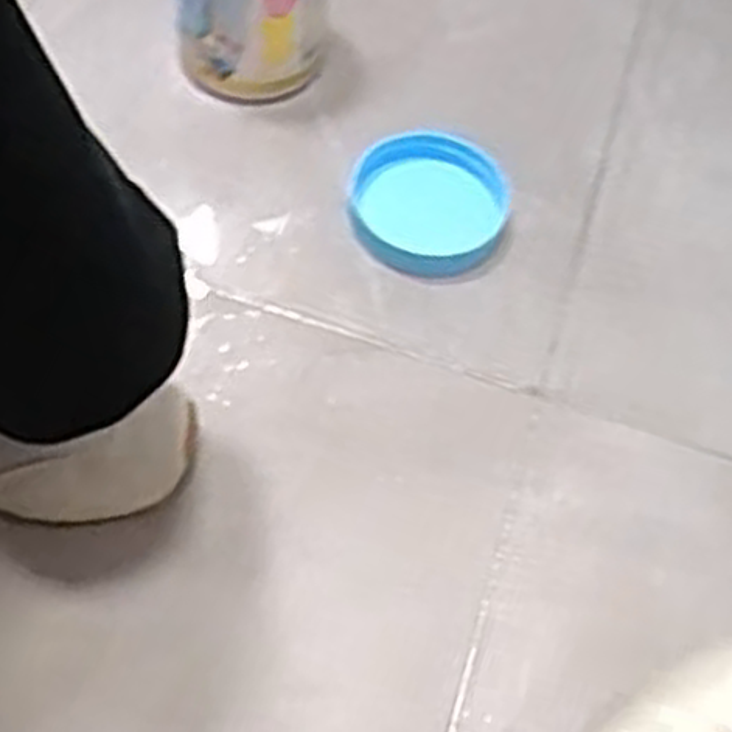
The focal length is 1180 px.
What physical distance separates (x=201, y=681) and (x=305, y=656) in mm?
51

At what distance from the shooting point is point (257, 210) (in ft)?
2.275

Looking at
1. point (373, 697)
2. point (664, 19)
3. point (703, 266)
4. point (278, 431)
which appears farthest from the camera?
point (664, 19)

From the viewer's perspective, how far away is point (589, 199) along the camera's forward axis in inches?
28.73

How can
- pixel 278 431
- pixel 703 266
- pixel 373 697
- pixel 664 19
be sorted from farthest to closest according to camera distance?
pixel 664 19 → pixel 703 266 → pixel 278 431 → pixel 373 697

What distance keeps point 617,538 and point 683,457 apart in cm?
6.1

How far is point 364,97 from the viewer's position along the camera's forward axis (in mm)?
767

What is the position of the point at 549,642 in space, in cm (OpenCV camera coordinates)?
(9.1, 13.7, 59.2)

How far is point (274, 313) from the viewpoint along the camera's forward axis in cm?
67.1

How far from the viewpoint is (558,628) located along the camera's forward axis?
59.8cm

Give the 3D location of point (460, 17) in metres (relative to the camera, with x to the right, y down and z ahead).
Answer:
(0.067, -0.245, 0.818)

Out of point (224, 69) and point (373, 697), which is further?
point (224, 69)

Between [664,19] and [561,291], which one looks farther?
[664,19]

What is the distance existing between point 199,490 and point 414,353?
0.481 ft

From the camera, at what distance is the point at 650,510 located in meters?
0.632

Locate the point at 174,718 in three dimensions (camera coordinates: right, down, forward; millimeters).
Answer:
(-89, 163, 552)

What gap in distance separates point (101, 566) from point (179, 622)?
0.048 m

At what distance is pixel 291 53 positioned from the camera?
71.5 cm

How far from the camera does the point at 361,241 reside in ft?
2.260

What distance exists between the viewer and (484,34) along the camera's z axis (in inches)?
31.80

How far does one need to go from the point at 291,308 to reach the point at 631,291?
0.202 metres

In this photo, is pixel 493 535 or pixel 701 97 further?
pixel 701 97

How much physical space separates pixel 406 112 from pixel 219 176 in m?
0.150
